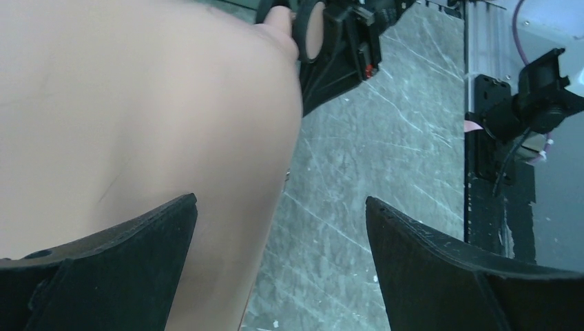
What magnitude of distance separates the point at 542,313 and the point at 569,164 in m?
0.65

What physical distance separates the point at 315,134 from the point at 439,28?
0.35 m

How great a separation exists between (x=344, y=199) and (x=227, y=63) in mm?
285

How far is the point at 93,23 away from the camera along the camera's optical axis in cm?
17.3

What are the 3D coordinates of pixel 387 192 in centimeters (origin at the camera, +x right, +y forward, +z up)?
(14.1, 43.7, -3.7)

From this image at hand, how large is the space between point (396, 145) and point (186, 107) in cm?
37.0

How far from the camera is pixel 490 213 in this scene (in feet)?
1.51

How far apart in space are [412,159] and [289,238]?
0.23 m

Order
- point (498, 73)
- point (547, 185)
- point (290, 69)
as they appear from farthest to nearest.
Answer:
point (498, 73) → point (547, 185) → point (290, 69)

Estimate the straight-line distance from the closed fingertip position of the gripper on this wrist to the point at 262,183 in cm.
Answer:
2.9

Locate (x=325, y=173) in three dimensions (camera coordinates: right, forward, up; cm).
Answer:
(4.9, 42.6, -0.9)

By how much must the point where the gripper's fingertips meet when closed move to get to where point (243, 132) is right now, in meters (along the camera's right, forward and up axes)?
(-0.022, 0.025, 0.038)

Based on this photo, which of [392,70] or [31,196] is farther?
[392,70]

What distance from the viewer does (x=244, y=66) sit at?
18.6cm

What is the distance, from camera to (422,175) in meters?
0.46

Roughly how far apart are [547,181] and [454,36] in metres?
0.31

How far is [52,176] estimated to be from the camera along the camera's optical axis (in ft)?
0.50

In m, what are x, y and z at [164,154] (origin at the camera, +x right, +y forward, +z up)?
(-0.068, 0.160, 0.007)

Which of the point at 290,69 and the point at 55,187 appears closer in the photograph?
the point at 55,187

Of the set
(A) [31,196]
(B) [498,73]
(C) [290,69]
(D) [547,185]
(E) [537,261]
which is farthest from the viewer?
(B) [498,73]

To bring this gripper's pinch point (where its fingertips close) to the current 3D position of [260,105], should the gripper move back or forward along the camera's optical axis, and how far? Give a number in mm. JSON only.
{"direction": "forward", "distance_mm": 33}

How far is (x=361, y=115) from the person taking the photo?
467 mm

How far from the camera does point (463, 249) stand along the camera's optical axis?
83mm

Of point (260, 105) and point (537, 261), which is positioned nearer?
point (260, 105)

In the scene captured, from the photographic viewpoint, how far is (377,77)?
49.6 cm

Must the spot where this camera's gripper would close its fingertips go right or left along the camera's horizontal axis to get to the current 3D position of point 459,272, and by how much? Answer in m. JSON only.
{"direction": "right", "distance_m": 0.044}

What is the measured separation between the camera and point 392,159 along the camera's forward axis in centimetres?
45.5
